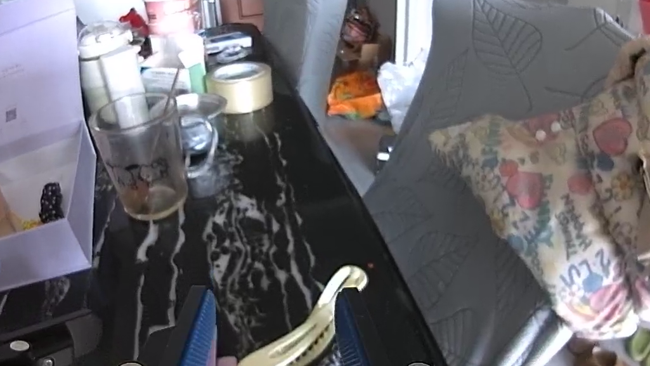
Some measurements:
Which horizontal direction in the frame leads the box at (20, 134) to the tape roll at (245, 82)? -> right
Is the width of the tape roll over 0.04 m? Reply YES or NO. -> YES
